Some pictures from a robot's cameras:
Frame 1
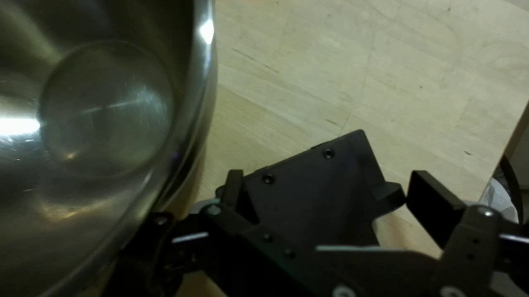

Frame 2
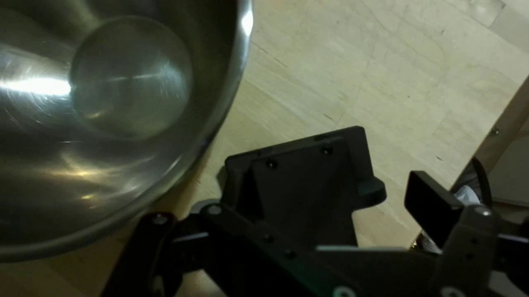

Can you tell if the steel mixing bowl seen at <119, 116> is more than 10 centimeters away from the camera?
yes
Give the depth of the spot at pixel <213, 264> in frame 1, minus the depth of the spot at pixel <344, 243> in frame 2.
-5.5 centimeters
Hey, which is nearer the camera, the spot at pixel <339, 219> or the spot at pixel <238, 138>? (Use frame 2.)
the spot at pixel <339, 219>
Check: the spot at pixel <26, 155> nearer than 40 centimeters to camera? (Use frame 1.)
yes
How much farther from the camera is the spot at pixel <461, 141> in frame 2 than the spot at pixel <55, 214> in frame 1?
4.1 centimeters
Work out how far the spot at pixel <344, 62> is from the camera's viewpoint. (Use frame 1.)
20.9 centimeters
